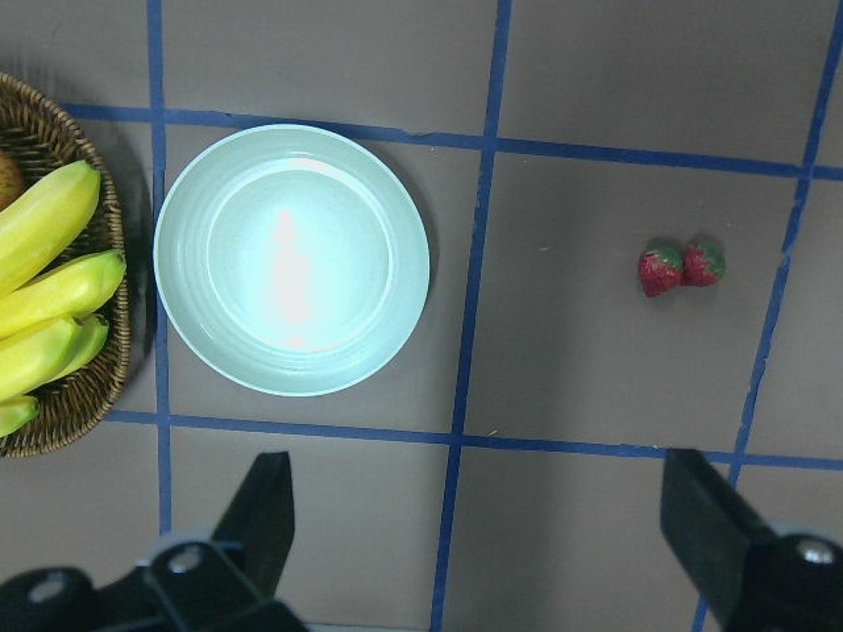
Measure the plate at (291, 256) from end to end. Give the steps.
Actual size ≈ 19.6 cm
Opposite edges: (154, 260), (428, 260)
Size in the image = 428 - 154 = 274 px
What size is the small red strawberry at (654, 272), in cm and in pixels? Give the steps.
Actual size ≈ 3.1 cm
Opposite edges: (639, 275), (683, 267)
Size in the image = sqrt((683 - 639)^2 + (275 - 267)^2) = 45 px
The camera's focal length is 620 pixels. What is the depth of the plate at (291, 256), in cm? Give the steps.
Depth = focal length * actual size / size in the image = 620 * 19.6 / 274 = 44.4 cm
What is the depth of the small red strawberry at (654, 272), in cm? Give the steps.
Depth = focal length * actual size / size in the image = 620 * 3.1 / 45 = 42.7 cm
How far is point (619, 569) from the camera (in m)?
0.545
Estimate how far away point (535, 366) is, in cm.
49.3
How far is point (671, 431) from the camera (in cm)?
51.1
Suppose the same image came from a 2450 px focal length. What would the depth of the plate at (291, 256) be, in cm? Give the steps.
Depth = focal length * actual size / size in the image = 2450 * 19.6 / 274 = 175.3 cm
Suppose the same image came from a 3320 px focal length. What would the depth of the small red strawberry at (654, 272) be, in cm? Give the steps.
Depth = focal length * actual size / size in the image = 3320 * 3.1 / 45 = 228.7 cm
